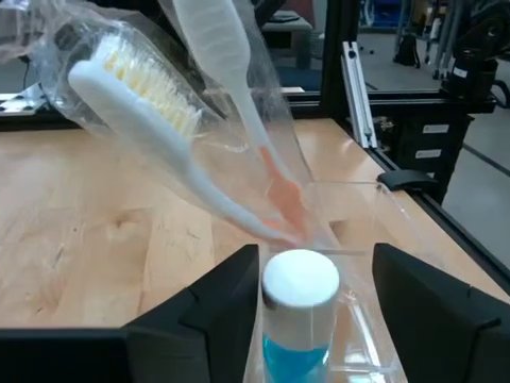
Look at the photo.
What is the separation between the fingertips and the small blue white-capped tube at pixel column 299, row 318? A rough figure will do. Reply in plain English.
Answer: The small blue white-capped tube at pixel column 299, row 318 sits 24 millimeters from the gripper's fingertips.
